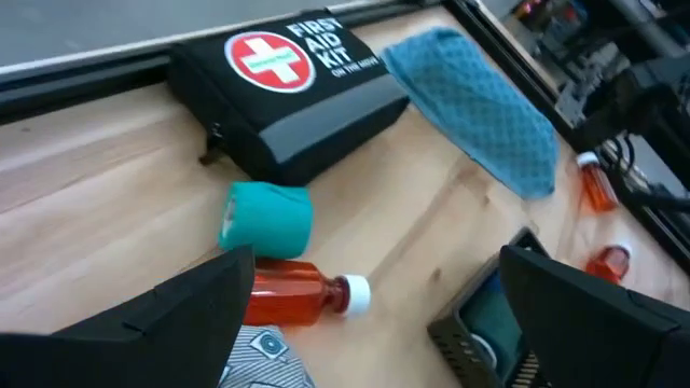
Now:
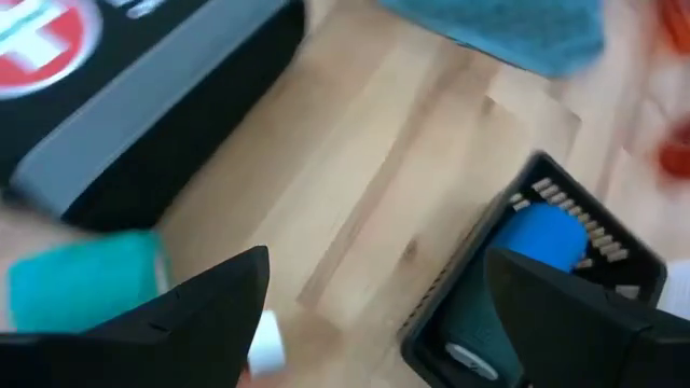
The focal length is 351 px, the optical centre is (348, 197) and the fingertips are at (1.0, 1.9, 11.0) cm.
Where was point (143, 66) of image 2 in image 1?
[334, 101]
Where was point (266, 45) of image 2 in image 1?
[385, 116]
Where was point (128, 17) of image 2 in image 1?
[329, 75]
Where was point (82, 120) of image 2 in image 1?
[302, 116]
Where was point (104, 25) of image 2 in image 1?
[316, 74]
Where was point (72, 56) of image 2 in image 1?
[301, 83]
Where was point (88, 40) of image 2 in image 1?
[310, 78]
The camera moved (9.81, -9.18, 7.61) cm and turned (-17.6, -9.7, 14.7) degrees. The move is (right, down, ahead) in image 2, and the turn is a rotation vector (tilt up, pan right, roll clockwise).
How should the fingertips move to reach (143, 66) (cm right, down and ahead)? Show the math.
Match in image 1: (334, 101)
Lens distortion: small
Corrected for the turn = (334, 101) rotated by (17.6, 9.7, -14.7) degrees = (353, -29)
Parallax in x = 353 - 143 = 210 px
Pixels from centre = 353 - 348 = 5 px
Depth = (focal length * move right - pixels from centre * move ahead) / parallax = (351 * 9.81 - 5 * 7.61) / 210 = (3443.31 - 38.05) / 210 = 3405.26 / 210 = 16.2 cm
Right of the camera = (x - centre x) * depth / focal length = (143 - 348) * 16.2 / 351 = -9.5 cm
Down from the camera = (y - centre y) * depth / focal length = (66 - 197) * 16.2 / 351 = -6.0 cm
Offset = (right, down, depth) - fingertips = (-9.5, -6.0, 16.2) - (1.0, 1.9, 11.0) = (-10.5, -7.9, 5.2) cm
Is that point where the fingertips would close? no
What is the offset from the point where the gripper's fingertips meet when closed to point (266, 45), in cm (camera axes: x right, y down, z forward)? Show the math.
Match in image 1: (385, 116)
Lens distortion: small
Corrected for the turn = (385, 116) rotated by (17.6, 9.7, -14.7) degrees = (415, -31)
Parallax in x = 415 - 266 = 149 px
Pixels from centre = 415 - 348 = 67 px
Depth = (focal length * move right - pixels from centre * move ahead) / parallax = (351 * 9.81 - 67 * 7.61) / 149 = (3443.31 - 509.87) / 149 = 2933.44 / 149 = 19.7 cm
Right of the camera = (x - centre x) * depth / focal length = (266 - 348) * 19.7 / 351 = -4.6 cm
Down from the camera = (y - centre y) * depth / focal length = (45 - 197) * 19.7 / 351 = -8.5 cm
Offset = (right, down, depth) - fingertips = (-4.6, -8.5, 19.7) - (1.0, 1.9, 11.0) = (-5.6, -10.4, 8.7) cm
Is that point where the fingertips would close? no
